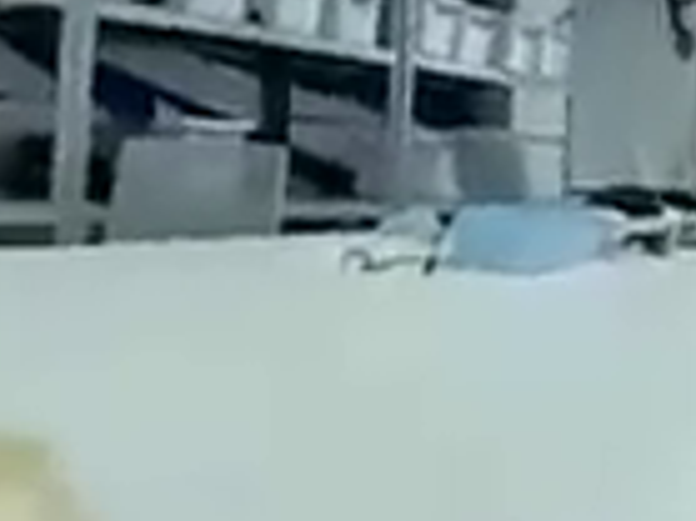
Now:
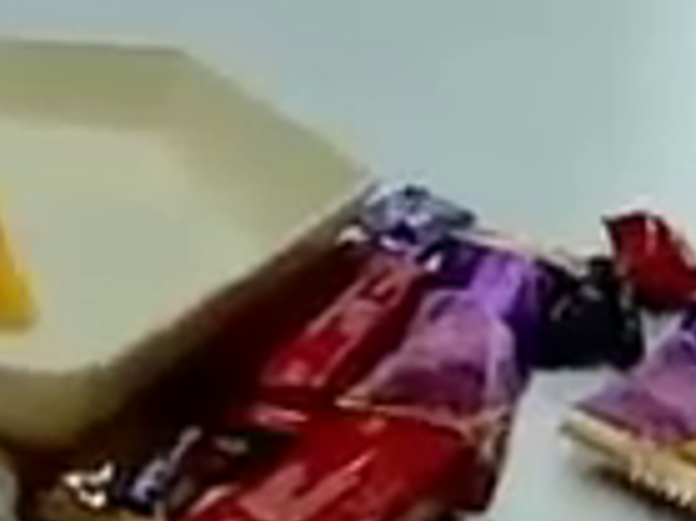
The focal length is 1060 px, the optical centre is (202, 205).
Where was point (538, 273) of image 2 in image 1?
out of view
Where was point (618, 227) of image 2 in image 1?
out of view
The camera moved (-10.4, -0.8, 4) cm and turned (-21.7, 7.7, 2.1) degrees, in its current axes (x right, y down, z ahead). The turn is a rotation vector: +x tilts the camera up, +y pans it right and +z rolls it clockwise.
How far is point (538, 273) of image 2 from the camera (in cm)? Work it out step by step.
Match in image 1: out of view, so can't triangulate
Depth ≈ 24.7 cm
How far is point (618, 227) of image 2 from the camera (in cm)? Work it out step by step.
Match in image 1: out of view, so can't triangulate
Depth ≈ 29.0 cm
